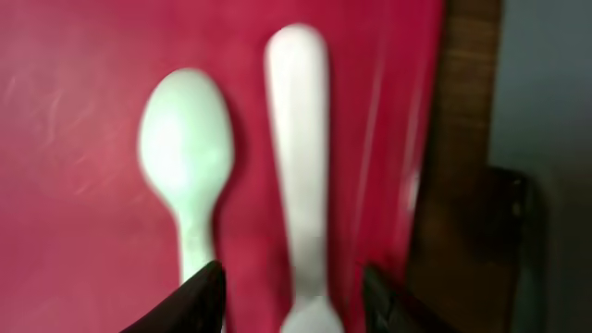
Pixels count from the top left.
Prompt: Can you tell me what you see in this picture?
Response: I see a white spoon and another white utensil lying on a red surface, with my dark gripper fingertips at the bottom and a brown strip and a grey area on the right.

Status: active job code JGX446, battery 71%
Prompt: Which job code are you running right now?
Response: I am running job code JGX446.

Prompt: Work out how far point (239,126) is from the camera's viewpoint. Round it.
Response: Roughly 12cm.

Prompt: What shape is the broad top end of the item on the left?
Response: A rounded oval

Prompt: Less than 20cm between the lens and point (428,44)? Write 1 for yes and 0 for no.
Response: 1

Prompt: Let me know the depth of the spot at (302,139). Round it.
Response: Approximately 11cm.

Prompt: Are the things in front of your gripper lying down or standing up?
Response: They are lying down.

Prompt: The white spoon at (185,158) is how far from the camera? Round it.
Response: It's 11cm away.

